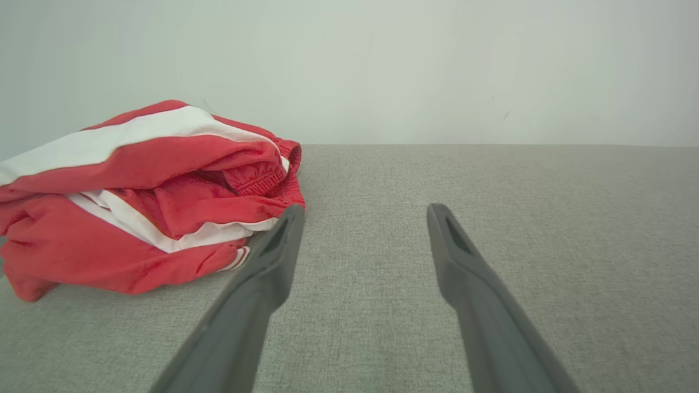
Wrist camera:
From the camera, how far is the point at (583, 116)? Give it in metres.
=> 0.580 m.
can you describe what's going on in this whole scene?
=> a crumpled red and white piece of fabric, likely a garment, lies on a grey textured surface on the left side. two dark gripper fingers reach in from the bottom, open and not holding anything. behind it all is a plain pale wall.
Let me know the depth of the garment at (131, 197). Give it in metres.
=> 0.243 m.
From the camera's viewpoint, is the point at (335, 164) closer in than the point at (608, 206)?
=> No.
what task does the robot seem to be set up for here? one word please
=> folding
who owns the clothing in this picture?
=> can't tell from the photo
